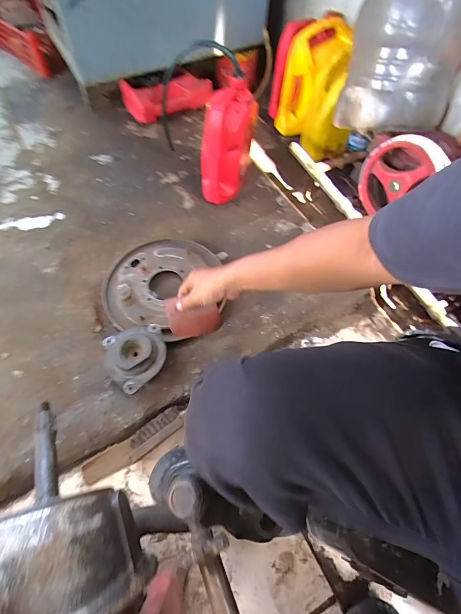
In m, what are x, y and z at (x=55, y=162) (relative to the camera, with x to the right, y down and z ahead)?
(-0.567, -0.467, 1.031)

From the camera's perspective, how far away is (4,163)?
1.013 m

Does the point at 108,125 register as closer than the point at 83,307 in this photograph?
No

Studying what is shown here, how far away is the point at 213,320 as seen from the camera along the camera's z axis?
586mm

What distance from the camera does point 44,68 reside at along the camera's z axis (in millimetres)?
1193

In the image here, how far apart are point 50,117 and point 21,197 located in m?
0.369

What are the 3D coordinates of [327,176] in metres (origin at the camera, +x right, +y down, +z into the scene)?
(0.256, -0.345, 0.874)

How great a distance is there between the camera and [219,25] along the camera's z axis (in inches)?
36.02

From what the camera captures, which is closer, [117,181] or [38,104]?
[117,181]

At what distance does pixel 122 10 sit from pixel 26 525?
122.5 cm

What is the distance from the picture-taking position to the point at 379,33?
67.0 cm

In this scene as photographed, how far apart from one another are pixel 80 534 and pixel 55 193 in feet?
3.155

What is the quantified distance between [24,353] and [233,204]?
67.2 cm

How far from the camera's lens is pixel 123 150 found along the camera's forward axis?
1063 millimetres

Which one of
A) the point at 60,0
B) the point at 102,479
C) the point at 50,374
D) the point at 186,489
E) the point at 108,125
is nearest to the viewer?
the point at 186,489

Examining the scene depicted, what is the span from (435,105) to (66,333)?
0.970 meters

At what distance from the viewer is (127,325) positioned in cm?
75.5

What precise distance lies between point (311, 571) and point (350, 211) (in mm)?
765

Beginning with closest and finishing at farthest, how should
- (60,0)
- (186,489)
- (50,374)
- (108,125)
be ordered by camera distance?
(186,489)
(50,374)
(60,0)
(108,125)

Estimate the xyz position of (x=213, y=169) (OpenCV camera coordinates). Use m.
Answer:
(-0.050, -0.386, 0.914)

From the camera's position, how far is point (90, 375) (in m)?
0.707

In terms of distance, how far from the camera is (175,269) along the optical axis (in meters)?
0.840

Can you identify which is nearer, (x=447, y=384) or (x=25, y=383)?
(x=447, y=384)
